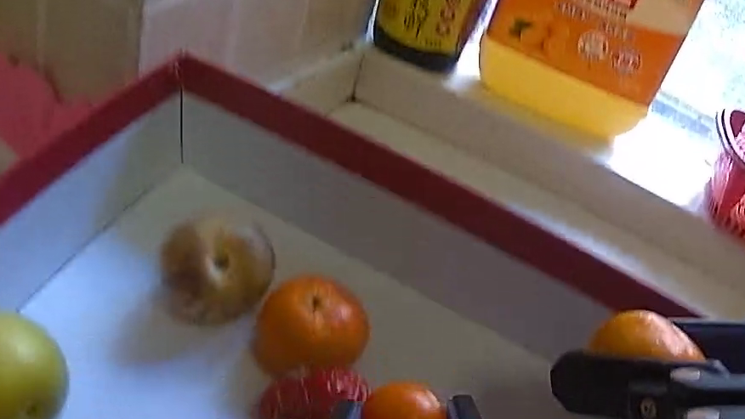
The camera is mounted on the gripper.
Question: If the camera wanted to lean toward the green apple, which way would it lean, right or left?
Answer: Left

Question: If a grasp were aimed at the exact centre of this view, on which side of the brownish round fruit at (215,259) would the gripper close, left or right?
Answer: Right

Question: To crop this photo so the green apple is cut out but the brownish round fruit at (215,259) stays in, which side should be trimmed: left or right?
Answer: Left

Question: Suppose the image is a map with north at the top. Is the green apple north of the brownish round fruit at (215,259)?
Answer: No

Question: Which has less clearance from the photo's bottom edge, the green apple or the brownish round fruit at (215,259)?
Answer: The green apple

